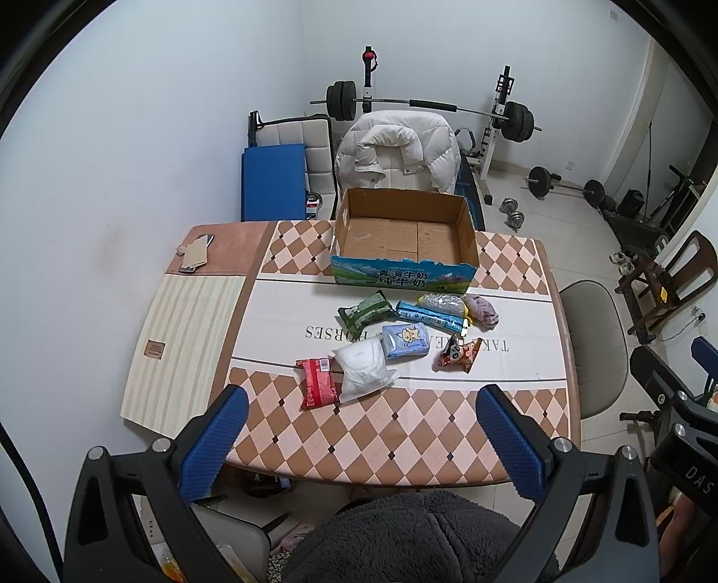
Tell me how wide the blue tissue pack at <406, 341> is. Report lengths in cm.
Around 10.2 centimetres across.

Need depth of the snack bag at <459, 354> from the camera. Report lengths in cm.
It's roughly 52.5 centimetres from the lens.

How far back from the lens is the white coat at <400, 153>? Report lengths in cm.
That's 112.8 centimetres.

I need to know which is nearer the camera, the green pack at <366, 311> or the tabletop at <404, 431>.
The tabletop is nearer the lens.

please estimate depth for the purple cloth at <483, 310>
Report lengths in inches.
Its depth is about 22.9 inches.

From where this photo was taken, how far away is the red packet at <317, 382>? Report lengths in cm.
Around 52.8 centimetres.

